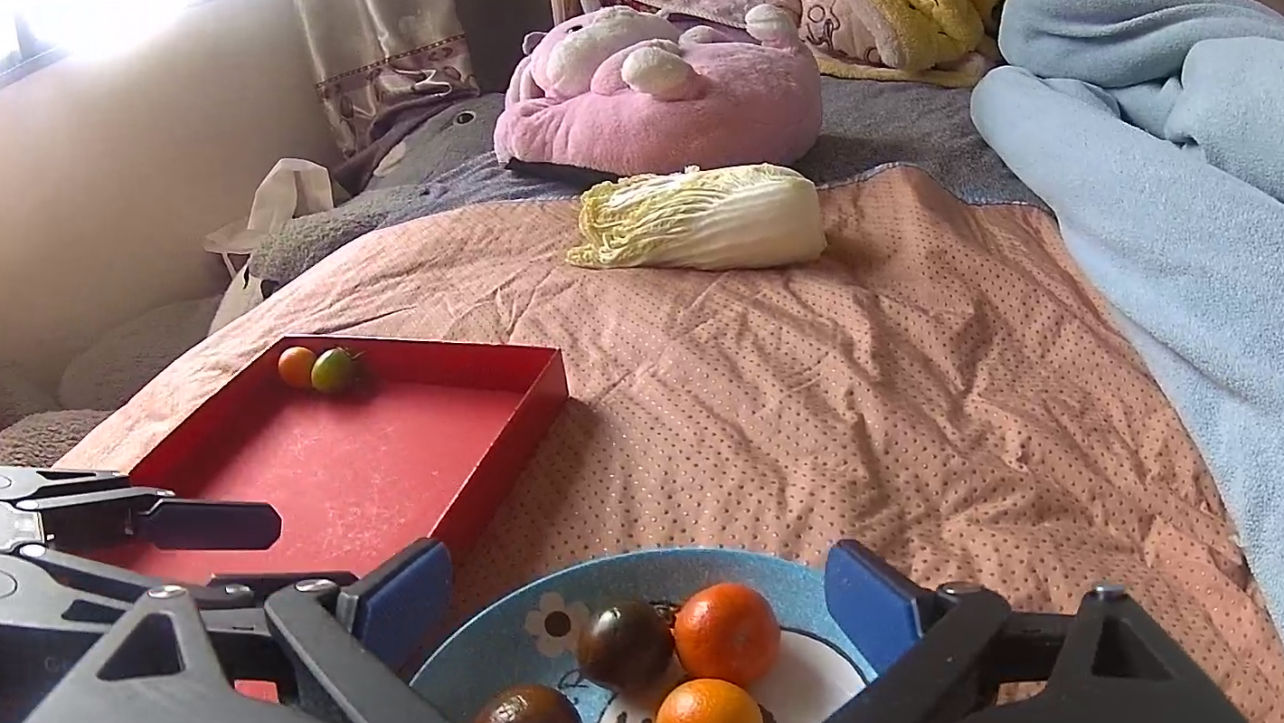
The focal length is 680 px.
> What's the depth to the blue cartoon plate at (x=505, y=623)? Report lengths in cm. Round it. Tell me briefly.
It's about 26 centimetres away.
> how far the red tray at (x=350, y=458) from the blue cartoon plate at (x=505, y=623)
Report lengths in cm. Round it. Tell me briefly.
The distance is about 18 centimetres.
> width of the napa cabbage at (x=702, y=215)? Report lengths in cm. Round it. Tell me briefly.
I'd put it at 8 centimetres.
